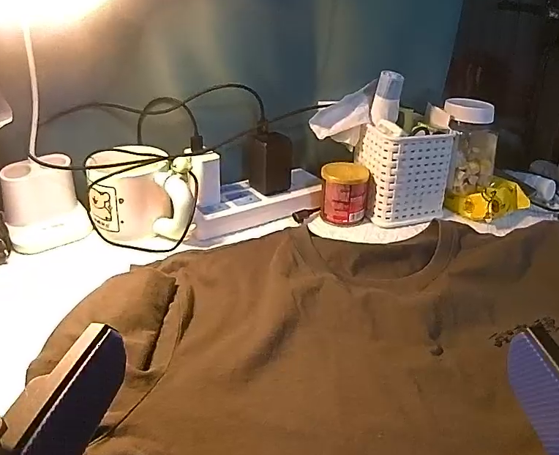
So how far away from us is the spot at 522,297 in this picture, in cm? Use a full sentence. The distance between the lens and the spot at 522,297 is 38.7 cm.
the depth at the spot at 22,12, in cm? Use a full sentence. The distance from the camera to the spot at 22,12 comes out to 35.3 cm.
Find the lamp and give the pixel. Answer 'not visible' if you can't see it. 36,185
